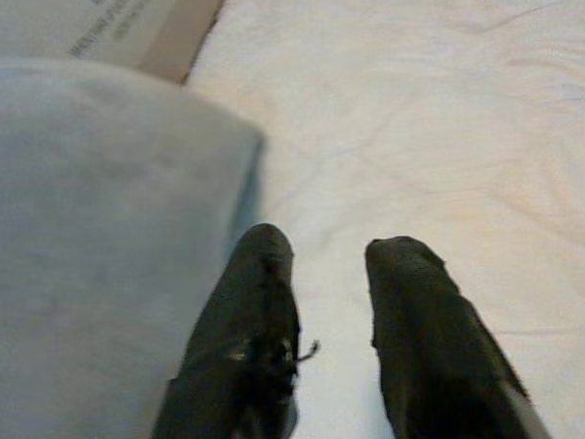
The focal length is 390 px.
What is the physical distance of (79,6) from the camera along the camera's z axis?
47.7cm

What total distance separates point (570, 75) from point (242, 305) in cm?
34.9

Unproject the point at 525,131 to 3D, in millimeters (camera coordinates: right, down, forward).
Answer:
(170, -64, 288)

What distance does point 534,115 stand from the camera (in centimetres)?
29.4

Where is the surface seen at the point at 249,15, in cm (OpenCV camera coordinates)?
(-7.1, -33.8, 65.6)

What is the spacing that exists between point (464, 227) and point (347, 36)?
32.3 cm

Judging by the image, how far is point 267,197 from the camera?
351 mm

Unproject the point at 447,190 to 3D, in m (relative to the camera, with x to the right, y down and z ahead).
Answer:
(0.110, -0.020, 0.281)

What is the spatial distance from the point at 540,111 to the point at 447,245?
0.445 feet

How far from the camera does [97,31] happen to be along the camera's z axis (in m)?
0.486

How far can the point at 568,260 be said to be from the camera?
22.0cm

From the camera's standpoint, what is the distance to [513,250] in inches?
9.29

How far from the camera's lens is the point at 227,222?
1.073ft

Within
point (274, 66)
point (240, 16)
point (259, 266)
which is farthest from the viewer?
point (240, 16)

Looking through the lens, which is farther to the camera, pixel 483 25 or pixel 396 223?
pixel 483 25

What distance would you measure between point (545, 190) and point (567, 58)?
0.141m

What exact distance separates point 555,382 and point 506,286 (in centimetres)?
5.3

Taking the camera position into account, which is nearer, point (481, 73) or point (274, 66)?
point (481, 73)

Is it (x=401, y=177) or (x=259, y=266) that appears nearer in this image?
(x=259, y=266)

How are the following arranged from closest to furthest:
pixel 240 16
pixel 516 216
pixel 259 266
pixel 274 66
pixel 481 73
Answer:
pixel 259 266, pixel 516 216, pixel 481 73, pixel 274 66, pixel 240 16

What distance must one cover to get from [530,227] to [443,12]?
301 millimetres

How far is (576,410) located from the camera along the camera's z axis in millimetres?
180

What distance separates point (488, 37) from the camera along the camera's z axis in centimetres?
37.3
